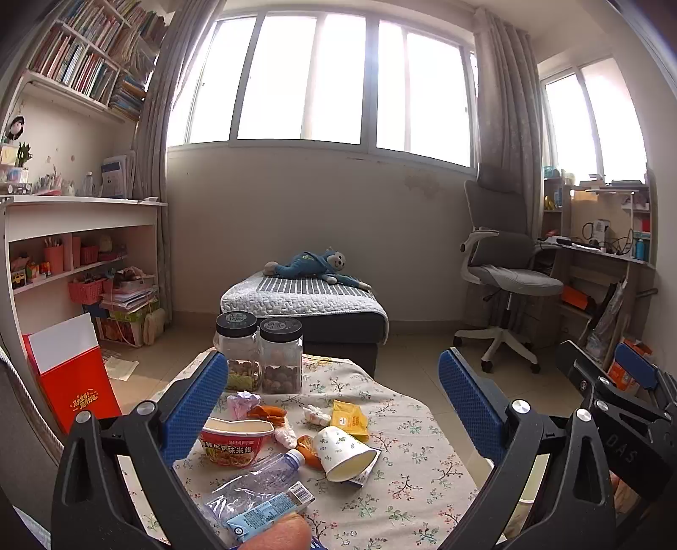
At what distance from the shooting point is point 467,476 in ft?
0.999

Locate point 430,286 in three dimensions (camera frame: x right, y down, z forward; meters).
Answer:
(0.603, 0.038, 1.545)

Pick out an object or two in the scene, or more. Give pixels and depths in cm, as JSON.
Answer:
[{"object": "blue plush toy", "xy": [311, 265], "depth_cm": 115.1}, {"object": "ottoman", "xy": [305, 309], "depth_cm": 83.6}, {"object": "tabletop", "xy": [422, 478], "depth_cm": 31.9}]

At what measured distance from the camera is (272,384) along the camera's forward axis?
1.796 feet

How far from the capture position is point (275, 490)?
271mm

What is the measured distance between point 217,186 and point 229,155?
7.45 inches

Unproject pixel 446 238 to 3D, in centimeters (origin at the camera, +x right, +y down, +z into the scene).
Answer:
(69.6, -25.4, 149.0)

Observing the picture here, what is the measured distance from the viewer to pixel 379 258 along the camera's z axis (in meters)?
1.481

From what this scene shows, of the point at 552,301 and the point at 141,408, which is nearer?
the point at 141,408

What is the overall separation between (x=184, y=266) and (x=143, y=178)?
0.585 m

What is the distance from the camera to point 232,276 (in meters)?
1.415

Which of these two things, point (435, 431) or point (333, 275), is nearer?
point (435, 431)

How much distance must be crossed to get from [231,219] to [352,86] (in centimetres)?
108.9

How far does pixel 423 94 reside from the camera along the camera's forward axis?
4.347 feet

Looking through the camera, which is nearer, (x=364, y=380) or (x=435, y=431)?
(x=435, y=431)

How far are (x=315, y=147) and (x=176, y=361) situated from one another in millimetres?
1317

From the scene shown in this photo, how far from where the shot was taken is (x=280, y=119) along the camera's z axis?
1300 millimetres

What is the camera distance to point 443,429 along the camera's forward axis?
75.0cm
